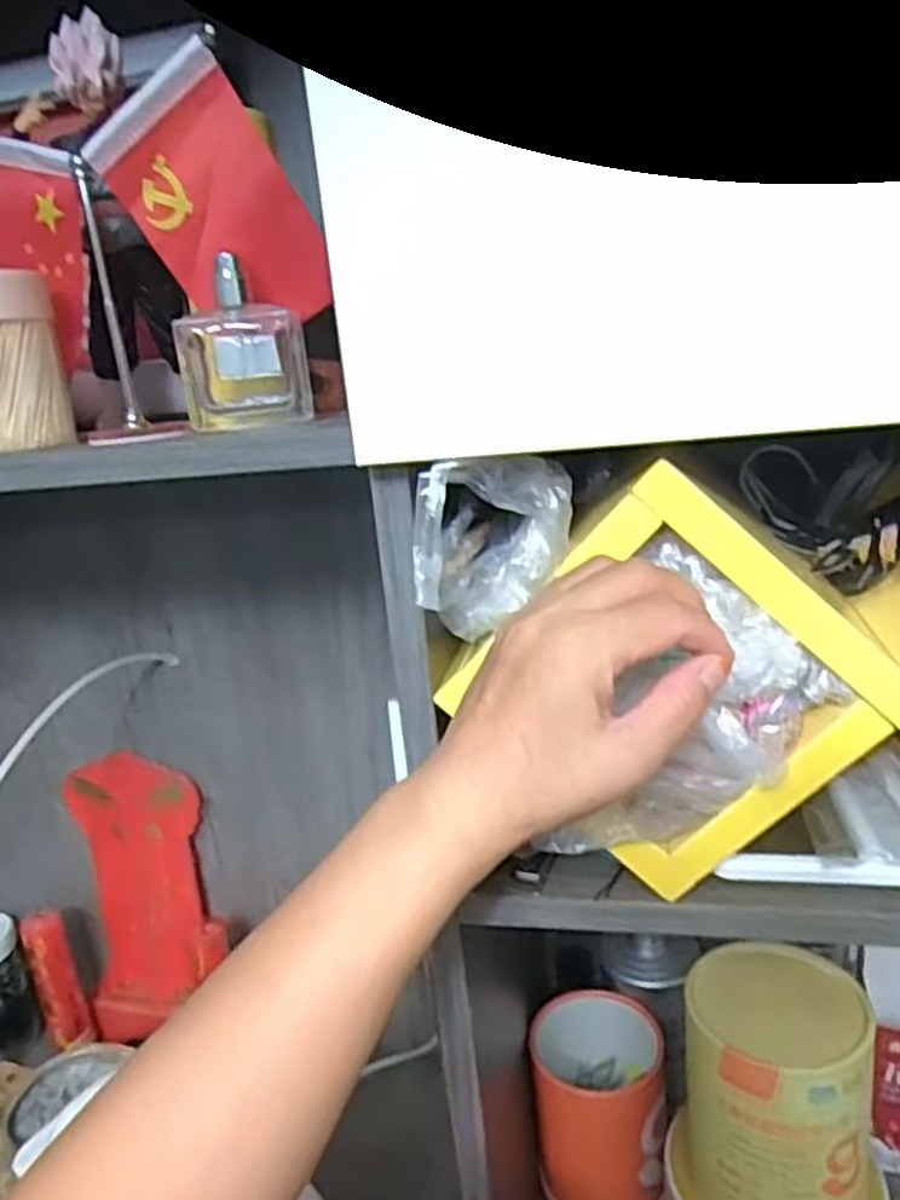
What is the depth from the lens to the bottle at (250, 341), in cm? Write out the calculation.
Edge pixels: (222, 251), (253, 428)
Actual span across the line of sight: about 8.5 cm
Span in the image = sqrt((253 - 222)^2 + (428 - 251)^2) = 180 px
Focal length: about 830 px
Depth = focal length * actual span / span in the image = 830 * 8.5 / 180 = 39.2 cm
